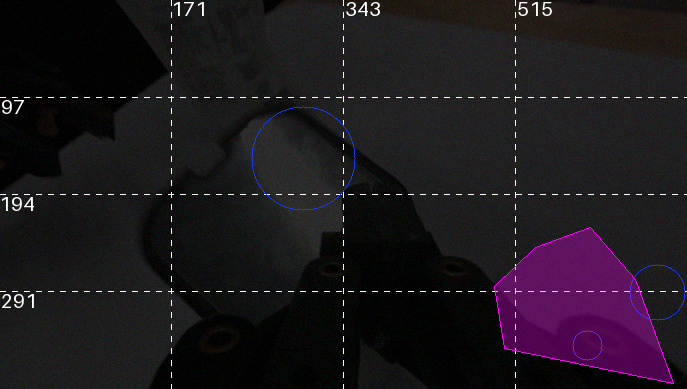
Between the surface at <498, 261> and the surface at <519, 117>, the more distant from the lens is the surface at <519, 117>.
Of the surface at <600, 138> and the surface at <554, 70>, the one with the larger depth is the surface at <554, 70>.
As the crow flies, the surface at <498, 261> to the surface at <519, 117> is 115 millimeters.
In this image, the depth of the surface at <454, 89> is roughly 286 millimeters.
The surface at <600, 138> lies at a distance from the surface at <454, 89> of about 109 millimeters.
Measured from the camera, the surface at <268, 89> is 273 millimeters away.
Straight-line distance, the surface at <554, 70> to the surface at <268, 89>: 220 millimeters.
